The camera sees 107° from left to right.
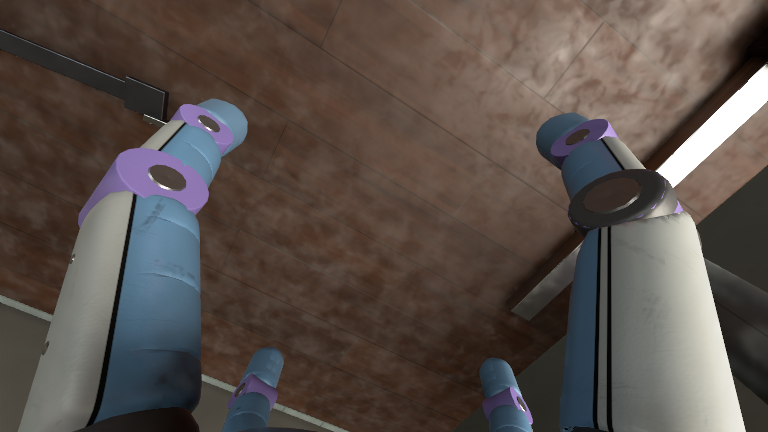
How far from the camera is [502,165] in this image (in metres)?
0.500

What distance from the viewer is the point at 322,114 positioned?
0.474m

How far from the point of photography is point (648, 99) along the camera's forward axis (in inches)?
17.75

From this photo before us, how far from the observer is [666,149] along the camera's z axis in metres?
0.467

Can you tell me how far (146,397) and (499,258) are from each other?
1.956ft

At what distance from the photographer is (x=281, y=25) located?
0.425m

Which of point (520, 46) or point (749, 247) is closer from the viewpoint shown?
point (520, 46)

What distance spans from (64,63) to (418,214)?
61.2 cm

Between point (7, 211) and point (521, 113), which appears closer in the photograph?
point (521, 113)

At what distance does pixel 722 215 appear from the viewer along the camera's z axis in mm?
1223

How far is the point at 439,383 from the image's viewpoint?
72.8cm

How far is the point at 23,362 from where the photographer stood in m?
1.552

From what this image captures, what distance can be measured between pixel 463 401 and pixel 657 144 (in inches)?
27.74

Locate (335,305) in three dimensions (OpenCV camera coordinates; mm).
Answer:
(-107, 197, 636)

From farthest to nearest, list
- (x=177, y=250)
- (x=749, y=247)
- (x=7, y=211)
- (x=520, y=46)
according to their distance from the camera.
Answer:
(x=749, y=247) → (x=7, y=211) → (x=520, y=46) → (x=177, y=250)

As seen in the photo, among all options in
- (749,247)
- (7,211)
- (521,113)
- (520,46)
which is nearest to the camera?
(520,46)

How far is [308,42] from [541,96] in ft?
1.206

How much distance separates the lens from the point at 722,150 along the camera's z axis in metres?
0.479

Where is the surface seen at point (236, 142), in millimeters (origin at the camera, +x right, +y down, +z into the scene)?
(-65, -32, 128)

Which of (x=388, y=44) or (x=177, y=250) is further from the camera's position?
(x=388, y=44)

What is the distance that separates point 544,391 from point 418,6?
5.999 feet

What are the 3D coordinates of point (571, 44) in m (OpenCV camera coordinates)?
(0.275, -0.251, 0.424)

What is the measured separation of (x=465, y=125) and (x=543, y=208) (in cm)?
21.5
